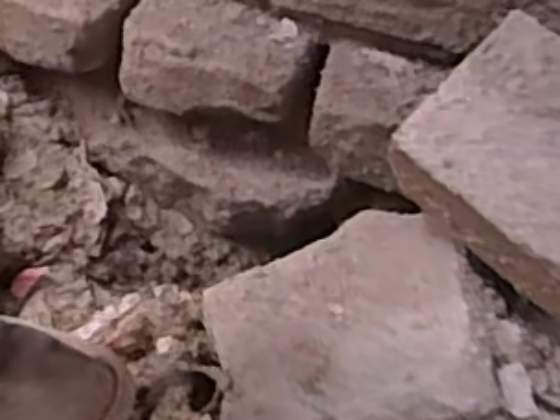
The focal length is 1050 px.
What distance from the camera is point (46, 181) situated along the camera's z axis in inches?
27.97

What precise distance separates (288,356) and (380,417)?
0.07 m

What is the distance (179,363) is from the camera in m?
0.66

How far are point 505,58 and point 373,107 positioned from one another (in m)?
0.09

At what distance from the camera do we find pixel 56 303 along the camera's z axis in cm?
69.0

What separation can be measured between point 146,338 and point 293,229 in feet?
0.42

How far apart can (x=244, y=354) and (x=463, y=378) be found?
0.398 ft

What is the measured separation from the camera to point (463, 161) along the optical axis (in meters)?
0.56

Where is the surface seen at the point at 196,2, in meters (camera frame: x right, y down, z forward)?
(-0.055, -0.135, 0.678)

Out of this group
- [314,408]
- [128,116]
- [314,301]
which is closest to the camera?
[314,408]

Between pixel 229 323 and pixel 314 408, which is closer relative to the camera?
pixel 314 408

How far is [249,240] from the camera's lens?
0.74 meters

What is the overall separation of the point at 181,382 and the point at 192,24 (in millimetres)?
223

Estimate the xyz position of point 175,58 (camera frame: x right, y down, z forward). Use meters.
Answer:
(-0.065, -0.095, 0.647)

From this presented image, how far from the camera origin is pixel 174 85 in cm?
65.7

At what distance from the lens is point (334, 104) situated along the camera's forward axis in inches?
24.93

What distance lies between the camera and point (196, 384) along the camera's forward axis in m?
0.64

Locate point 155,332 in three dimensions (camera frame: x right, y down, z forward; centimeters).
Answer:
(-8.1, 8.0, 68.0)

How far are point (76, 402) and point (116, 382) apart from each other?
3.0 centimetres

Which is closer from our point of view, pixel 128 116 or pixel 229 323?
pixel 229 323

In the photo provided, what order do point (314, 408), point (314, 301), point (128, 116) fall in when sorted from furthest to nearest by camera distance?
point (128, 116) > point (314, 301) > point (314, 408)

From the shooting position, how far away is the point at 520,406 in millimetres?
554
